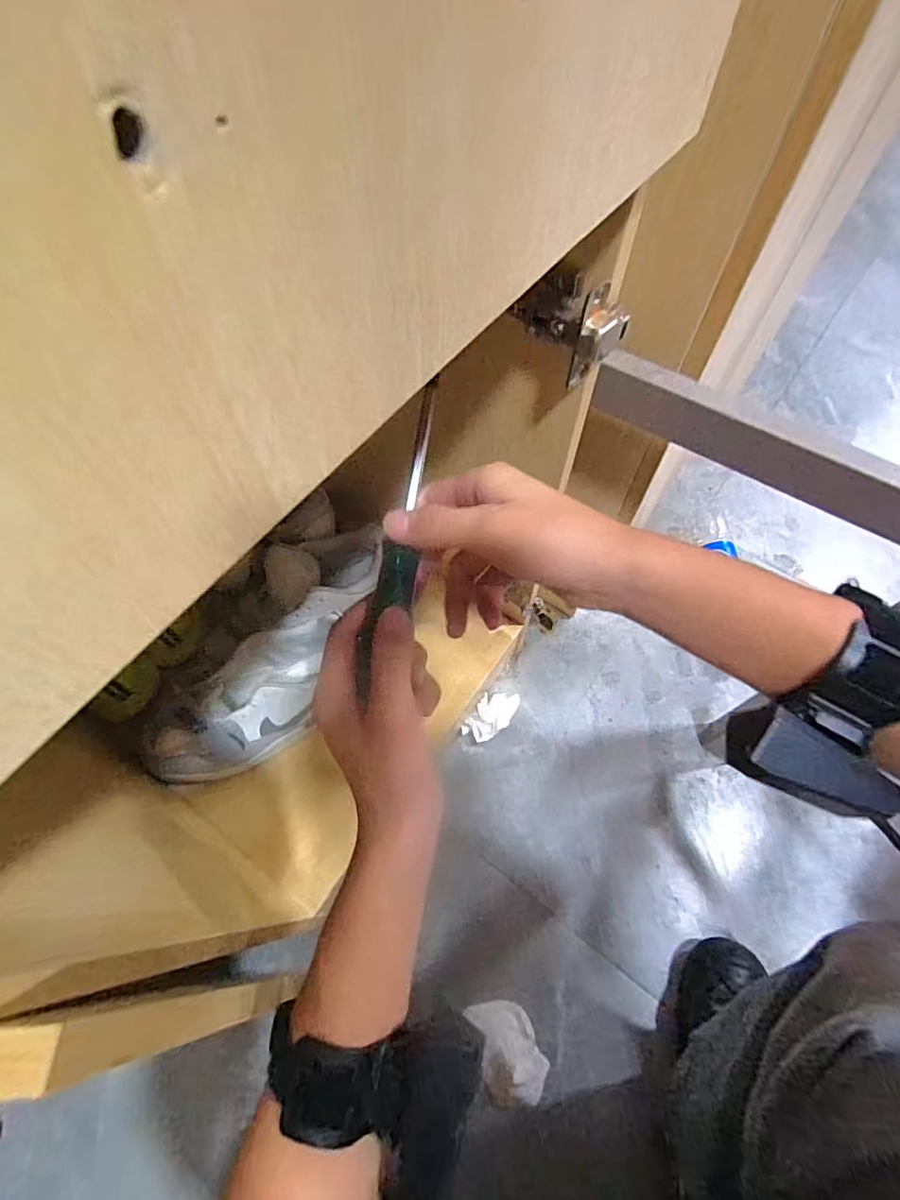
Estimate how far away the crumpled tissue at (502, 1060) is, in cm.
53.1
